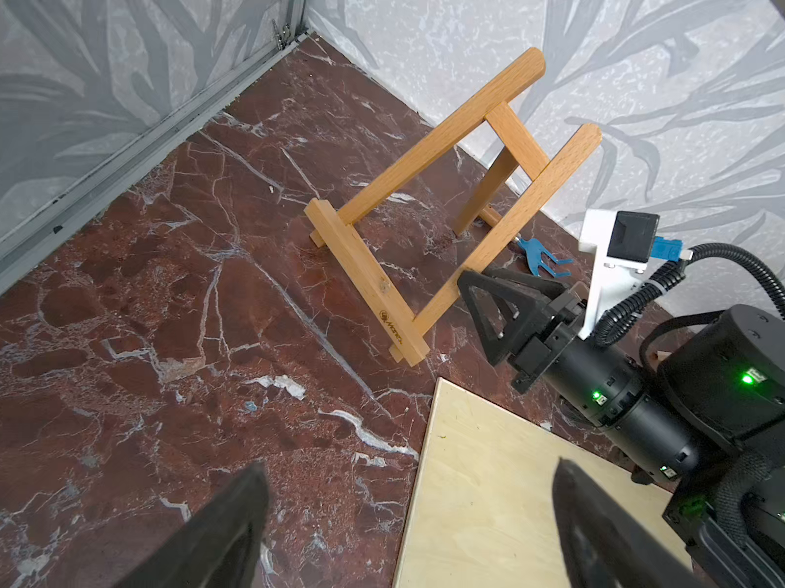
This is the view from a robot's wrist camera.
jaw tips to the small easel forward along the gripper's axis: 0.246 meters
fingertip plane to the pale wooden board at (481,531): 0.141 meters
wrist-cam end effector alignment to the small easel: Right 0.065 meters / up 0.093 meters
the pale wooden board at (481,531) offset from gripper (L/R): Right 0.077 meters
